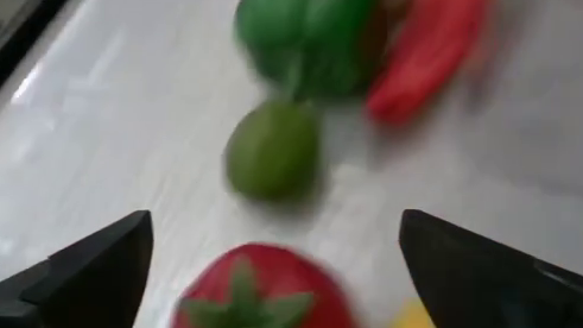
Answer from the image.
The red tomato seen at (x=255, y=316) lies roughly 29 mm from the fingertips.
